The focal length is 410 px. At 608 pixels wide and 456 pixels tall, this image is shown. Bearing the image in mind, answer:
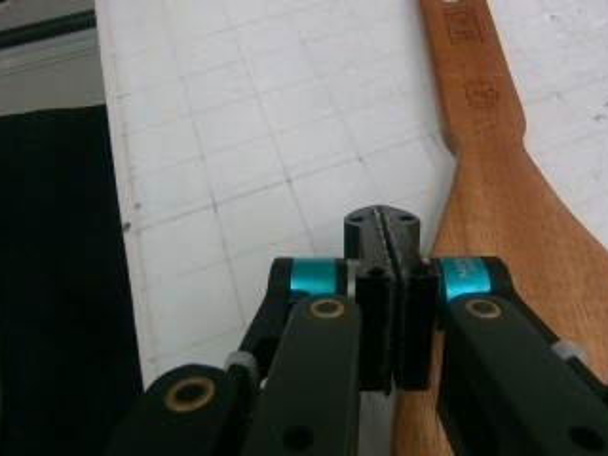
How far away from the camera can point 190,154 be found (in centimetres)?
13.6

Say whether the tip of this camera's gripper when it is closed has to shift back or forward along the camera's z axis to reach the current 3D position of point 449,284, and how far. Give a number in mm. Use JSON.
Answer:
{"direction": "back", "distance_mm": 37}

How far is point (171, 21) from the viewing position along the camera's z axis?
0.172 m

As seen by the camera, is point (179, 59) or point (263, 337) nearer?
point (263, 337)

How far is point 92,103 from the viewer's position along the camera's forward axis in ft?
3.567

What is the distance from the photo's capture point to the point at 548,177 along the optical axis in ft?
0.381

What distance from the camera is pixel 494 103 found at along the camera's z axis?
126 mm

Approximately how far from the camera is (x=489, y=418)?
55 millimetres

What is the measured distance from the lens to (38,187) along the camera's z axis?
0.714 ft

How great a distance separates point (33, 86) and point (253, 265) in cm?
129.6

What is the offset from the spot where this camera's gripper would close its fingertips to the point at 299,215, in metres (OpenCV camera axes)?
(-0.019, -0.010, 0.009)

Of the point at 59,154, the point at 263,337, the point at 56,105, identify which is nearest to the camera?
the point at 263,337

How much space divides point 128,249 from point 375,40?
0.370ft

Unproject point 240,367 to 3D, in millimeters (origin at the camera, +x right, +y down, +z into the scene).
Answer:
(-10, 22, 66)

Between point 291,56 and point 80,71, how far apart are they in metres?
1.208

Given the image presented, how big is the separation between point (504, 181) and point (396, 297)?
62mm

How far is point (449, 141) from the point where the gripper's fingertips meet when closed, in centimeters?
4.5

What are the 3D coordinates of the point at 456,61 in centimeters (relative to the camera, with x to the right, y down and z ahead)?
(5.2, -5.6, 13.6)

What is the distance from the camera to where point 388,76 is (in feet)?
0.469

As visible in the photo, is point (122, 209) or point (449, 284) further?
point (122, 209)

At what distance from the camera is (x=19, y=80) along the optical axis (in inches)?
45.41

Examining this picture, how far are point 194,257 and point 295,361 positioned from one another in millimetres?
68

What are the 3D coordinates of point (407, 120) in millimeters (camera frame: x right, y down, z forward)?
(34, -35, 132)

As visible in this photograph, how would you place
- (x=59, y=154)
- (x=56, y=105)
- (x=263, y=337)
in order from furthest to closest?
(x=56, y=105)
(x=59, y=154)
(x=263, y=337)

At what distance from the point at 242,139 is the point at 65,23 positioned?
4.472 feet

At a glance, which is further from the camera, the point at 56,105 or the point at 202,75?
the point at 56,105

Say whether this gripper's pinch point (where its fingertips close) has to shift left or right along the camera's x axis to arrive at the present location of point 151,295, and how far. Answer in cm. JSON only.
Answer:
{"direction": "left", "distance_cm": 5.8}
